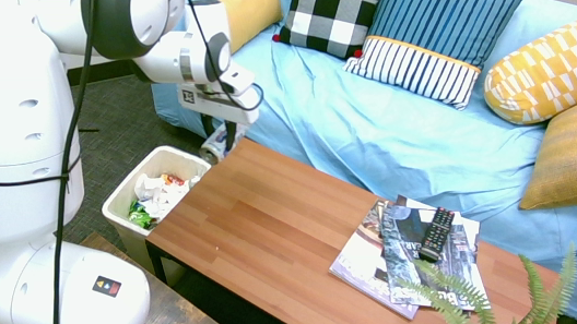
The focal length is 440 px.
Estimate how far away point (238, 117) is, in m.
0.943
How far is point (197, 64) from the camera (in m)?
0.781
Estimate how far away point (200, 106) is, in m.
0.997
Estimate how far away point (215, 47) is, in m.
0.782
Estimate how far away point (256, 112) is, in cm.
94.2
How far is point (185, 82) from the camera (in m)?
0.821
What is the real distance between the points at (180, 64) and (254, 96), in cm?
19.8
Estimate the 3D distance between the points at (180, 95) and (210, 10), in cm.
24.9
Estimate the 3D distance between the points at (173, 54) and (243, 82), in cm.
17.2
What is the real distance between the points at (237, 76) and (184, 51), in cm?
15.8
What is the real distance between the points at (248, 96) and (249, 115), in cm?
4.0
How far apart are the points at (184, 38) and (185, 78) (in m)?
0.070
